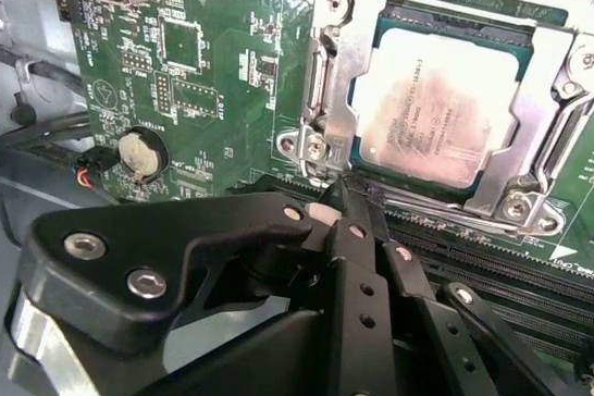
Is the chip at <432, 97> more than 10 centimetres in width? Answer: nope
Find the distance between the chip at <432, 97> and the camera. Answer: 126 millimetres.
